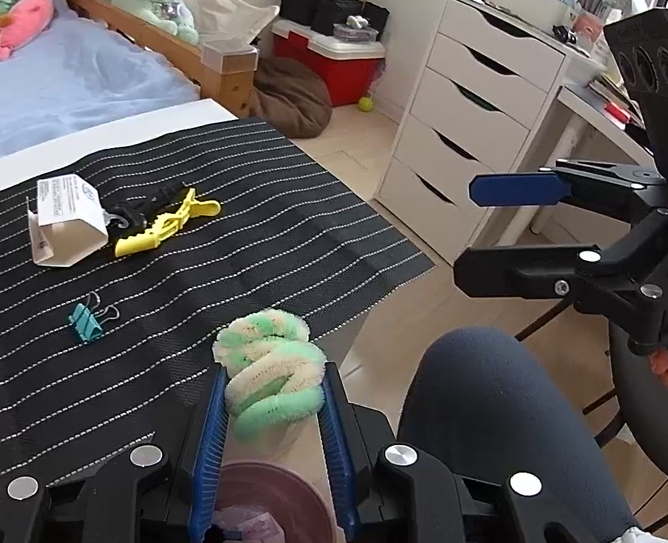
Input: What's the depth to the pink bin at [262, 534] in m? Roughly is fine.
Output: approximately 0.55 metres
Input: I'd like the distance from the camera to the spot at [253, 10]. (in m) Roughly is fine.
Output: approximately 1.18 metres
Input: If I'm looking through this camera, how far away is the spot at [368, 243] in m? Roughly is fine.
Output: approximately 0.38 metres
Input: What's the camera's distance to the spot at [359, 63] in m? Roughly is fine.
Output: approximately 1.57 metres
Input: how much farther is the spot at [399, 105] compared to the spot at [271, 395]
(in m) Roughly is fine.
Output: approximately 1.60 metres
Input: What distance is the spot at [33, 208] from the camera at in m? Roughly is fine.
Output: approximately 0.30 metres
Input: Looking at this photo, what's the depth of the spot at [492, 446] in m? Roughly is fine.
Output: approximately 0.28 metres
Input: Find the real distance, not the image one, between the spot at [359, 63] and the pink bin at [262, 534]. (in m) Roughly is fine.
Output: approximately 1.65 metres
